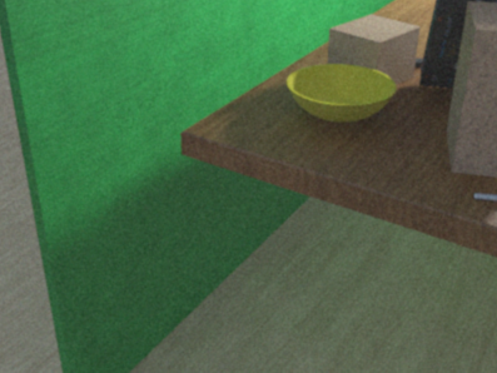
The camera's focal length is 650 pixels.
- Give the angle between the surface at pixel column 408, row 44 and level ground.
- 90 deg.
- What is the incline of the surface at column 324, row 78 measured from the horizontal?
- 56 deg.
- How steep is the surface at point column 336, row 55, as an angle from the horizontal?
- 90 deg.
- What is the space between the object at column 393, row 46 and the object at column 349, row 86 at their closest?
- 0.6 cm.
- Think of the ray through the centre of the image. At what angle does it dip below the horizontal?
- 31 deg.
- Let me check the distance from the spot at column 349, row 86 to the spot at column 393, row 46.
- 7.3 cm.
